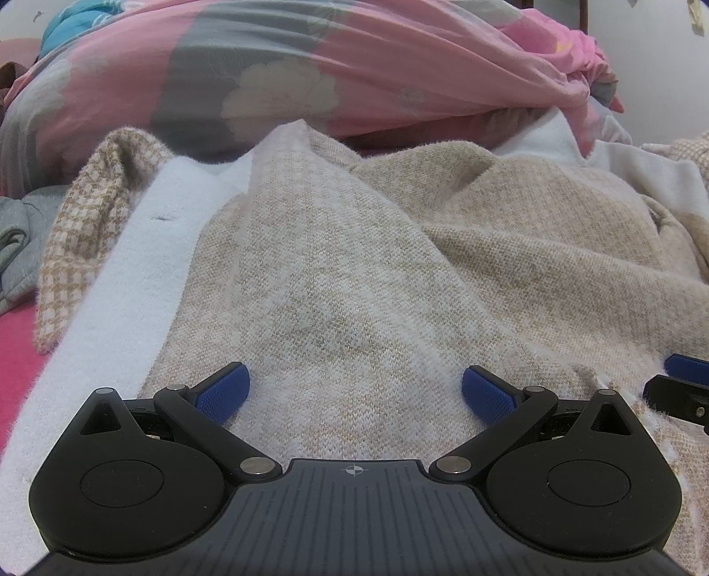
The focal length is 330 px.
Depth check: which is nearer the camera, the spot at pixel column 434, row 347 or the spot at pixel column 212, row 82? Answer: the spot at pixel column 434, row 347
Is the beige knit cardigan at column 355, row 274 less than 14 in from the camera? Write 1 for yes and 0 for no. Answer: 1
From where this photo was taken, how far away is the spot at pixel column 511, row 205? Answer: 9.9 in
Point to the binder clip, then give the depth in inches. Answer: I can't find the binder clip in this picture.
